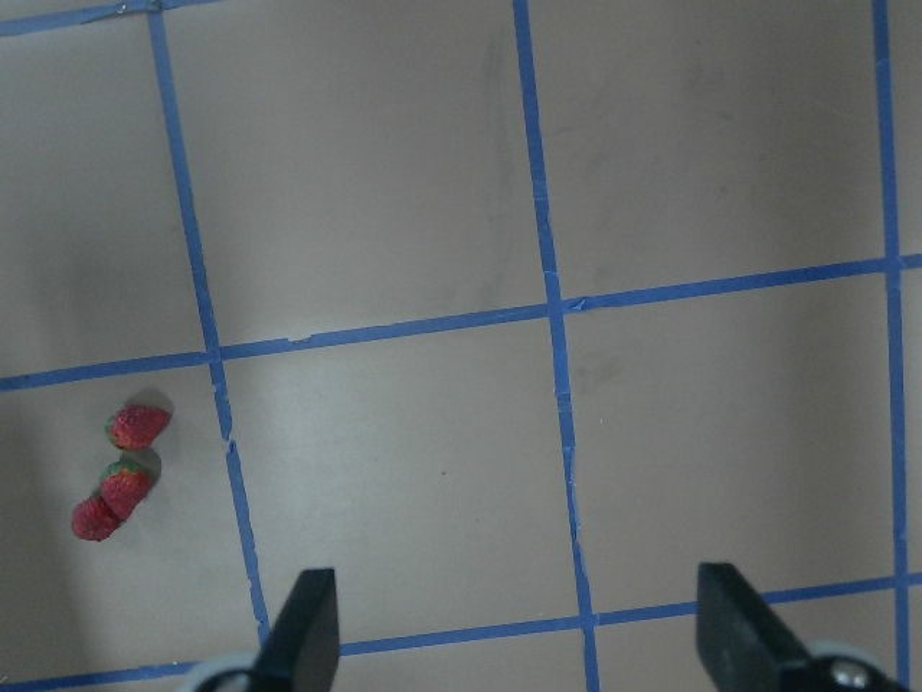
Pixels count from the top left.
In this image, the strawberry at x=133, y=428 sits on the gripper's left.
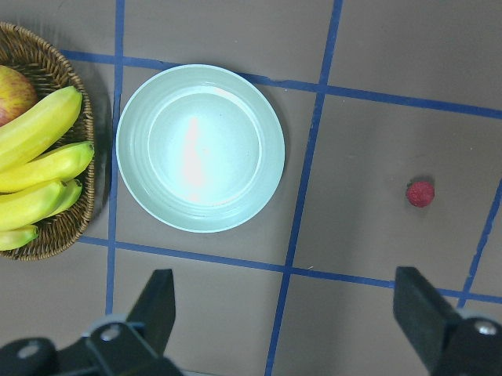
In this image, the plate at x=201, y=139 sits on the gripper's left.
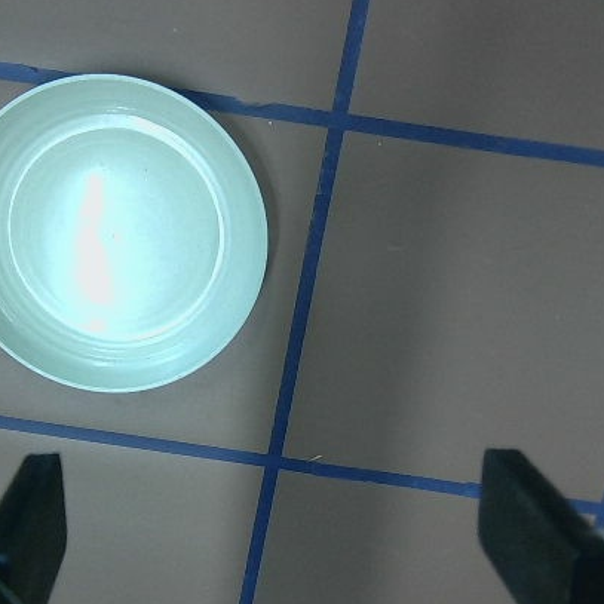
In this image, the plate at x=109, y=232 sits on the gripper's left.
